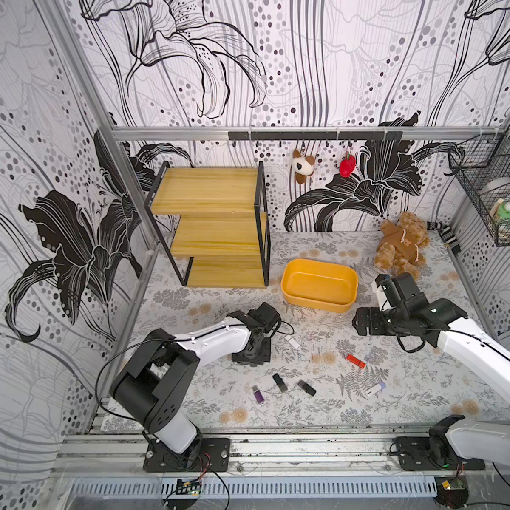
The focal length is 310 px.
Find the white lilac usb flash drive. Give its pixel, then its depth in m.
(381, 386), 0.850 m
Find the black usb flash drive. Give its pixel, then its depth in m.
(281, 385), 0.859 m
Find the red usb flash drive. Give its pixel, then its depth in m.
(352, 358), 0.912 m
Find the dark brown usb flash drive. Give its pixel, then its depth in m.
(311, 391), 0.850 m
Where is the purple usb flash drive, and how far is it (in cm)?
(259, 395), 84.5 cm
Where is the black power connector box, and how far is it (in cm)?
(454, 490), 72.7 cm
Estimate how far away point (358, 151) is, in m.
1.01
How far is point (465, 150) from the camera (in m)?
1.00
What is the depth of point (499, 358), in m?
0.48
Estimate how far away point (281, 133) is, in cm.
92.1
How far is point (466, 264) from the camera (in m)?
1.18
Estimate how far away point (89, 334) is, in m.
0.88
